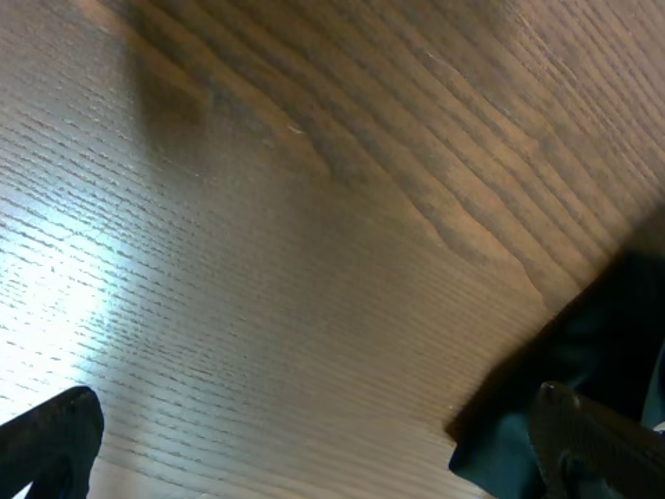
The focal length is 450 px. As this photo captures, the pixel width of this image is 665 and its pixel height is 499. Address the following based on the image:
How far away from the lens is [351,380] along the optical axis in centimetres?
24.8

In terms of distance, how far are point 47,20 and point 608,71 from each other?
0.26 metres

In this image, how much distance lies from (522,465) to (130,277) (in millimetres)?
262

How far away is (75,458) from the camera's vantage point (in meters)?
0.08

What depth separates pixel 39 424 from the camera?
7.3 cm

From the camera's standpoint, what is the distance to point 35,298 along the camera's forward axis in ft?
0.59

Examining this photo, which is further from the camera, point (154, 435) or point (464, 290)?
point (464, 290)

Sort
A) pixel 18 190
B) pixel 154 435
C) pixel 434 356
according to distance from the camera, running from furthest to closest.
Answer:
pixel 434 356
pixel 154 435
pixel 18 190

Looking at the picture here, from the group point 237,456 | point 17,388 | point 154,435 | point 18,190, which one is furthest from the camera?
point 237,456

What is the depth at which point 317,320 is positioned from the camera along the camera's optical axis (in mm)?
228

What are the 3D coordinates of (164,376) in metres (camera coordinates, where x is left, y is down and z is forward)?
(0.080, 0.060, 0.211)

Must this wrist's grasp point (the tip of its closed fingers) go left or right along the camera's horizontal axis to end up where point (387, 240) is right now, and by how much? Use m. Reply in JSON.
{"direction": "right", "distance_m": 0.031}

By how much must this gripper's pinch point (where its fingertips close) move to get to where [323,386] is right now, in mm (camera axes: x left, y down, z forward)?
(1, 40, 148)

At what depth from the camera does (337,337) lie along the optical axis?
0.23m

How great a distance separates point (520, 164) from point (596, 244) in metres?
0.08

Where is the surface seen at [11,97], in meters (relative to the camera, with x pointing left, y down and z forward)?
(0.115, -0.054, 0.156)

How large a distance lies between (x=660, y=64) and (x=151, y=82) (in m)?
0.26

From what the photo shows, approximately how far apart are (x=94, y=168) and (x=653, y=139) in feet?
0.95

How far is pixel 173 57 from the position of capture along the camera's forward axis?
16.8 centimetres

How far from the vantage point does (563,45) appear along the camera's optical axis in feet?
0.73

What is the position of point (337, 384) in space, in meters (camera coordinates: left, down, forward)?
(-0.002, 0.074, 0.246)

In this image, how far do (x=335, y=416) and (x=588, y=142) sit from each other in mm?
204

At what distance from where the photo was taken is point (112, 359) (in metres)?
0.20

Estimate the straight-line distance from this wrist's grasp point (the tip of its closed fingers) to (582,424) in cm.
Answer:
5.1

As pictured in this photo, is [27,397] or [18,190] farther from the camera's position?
[27,397]

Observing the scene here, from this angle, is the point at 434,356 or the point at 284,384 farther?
the point at 434,356

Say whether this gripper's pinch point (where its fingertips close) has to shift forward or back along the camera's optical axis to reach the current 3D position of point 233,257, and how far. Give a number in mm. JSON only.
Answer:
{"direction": "forward", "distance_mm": 107}
